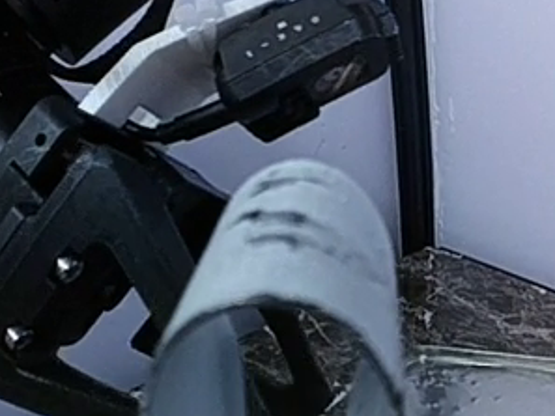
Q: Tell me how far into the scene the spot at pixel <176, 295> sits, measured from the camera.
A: Approximately 13.4 centimeters.
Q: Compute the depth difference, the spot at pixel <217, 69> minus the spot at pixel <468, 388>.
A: Approximately -27.8 centimeters.
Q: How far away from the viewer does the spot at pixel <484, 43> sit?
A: Roughly 60.7 centimeters from the viewpoint.
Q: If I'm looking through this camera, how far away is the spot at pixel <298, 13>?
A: The spot at pixel <298, 13> sits about 17.4 centimeters away.
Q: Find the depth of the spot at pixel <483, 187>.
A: About 66.4 centimeters.
